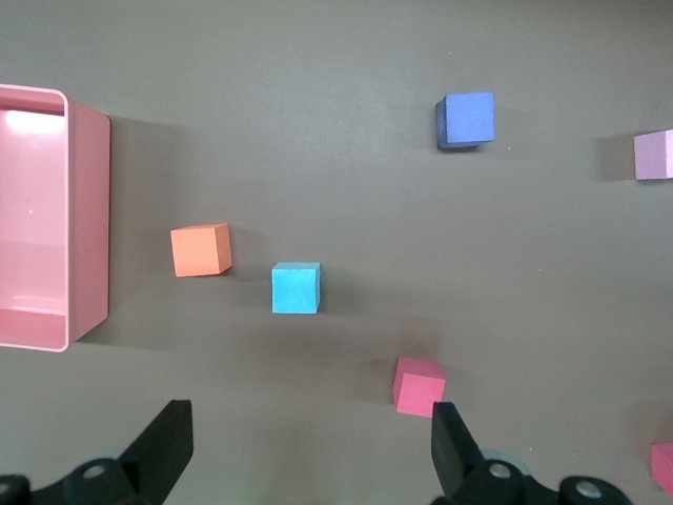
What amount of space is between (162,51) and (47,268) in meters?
0.360

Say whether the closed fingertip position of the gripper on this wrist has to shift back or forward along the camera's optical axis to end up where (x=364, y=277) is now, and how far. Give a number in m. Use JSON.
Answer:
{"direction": "forward", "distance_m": 0.434}

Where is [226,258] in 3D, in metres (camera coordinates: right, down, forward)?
(-0.160, 0.002, 0.576)

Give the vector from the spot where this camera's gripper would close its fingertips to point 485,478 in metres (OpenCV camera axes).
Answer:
(0.047, -0.007, -0.062)

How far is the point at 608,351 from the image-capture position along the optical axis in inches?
23.91

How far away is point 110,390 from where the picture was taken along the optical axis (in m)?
0.637

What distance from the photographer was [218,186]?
58.2 cm

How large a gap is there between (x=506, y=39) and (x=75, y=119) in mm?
560

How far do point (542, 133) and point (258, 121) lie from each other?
39.3cm

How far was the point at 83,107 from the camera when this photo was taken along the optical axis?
1.650ft

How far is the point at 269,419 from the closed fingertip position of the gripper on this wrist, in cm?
52.2

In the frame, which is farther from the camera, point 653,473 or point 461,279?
point 653,473

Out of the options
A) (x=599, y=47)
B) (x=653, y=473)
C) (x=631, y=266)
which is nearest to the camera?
(x=599, y=47)

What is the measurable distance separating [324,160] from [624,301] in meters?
0.484

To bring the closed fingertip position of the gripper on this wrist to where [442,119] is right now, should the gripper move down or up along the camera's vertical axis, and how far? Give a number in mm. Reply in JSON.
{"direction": "up", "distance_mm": 240}

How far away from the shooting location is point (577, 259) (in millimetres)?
586

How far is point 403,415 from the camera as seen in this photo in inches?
24.86

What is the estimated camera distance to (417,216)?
0.582 m

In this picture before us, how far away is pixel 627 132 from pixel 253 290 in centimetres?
57.0

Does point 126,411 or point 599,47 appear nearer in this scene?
point 599,47

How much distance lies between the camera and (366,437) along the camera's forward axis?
2.097ft

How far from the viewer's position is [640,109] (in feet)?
1.806

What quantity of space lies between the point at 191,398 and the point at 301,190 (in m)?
0.366

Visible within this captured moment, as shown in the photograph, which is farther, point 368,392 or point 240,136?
point 368,392

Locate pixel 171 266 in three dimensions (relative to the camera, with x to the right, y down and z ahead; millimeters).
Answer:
(-249, 14, 603)

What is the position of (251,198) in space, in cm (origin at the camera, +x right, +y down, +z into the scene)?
(-12.6, -8.4, 58.4)

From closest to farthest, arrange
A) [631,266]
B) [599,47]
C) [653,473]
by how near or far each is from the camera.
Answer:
[599,47], [631,266], [653,473]
